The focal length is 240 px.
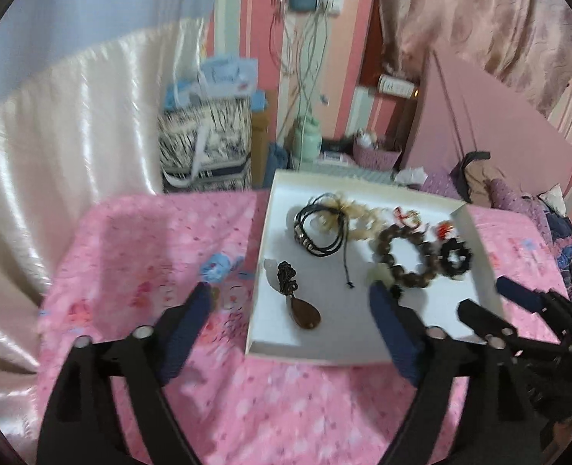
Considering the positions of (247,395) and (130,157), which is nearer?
(247,395)

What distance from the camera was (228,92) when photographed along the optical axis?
1.944ft

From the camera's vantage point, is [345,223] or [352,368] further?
[345,223]

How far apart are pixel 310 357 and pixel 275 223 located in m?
0.168

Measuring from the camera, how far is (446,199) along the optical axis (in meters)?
0.323

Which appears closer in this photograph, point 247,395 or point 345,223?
point 247,395

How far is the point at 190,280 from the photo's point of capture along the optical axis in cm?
23.8

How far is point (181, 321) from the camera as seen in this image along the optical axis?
8.3 centimetres

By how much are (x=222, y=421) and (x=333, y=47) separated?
3.165 feet

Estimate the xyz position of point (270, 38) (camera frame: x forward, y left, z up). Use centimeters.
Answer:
(60.5, 5.6, 65.8)

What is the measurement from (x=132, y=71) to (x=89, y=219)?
236mm

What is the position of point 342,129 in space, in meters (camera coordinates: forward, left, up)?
(0.903, -0.235, 0.427)

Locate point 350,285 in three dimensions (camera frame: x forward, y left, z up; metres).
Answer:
(0.256, -0.072, -0.060)

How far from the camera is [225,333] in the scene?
0.214 meters

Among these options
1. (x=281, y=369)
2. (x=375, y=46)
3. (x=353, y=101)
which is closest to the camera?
(x=281, y=369)

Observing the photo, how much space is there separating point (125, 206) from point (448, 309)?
18.82 inches

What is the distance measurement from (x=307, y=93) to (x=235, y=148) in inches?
18.22

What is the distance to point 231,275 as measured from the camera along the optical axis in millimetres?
244

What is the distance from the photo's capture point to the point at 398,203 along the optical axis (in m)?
0.336

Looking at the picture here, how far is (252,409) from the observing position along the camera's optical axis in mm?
170

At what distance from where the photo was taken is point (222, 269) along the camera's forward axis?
9.43 inches

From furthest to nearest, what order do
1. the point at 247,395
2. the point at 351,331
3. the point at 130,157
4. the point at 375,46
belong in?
the point at 375,46 > the point at 130,157 > the point at 351,331 > the point at 247,395

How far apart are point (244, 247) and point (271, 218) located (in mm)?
60
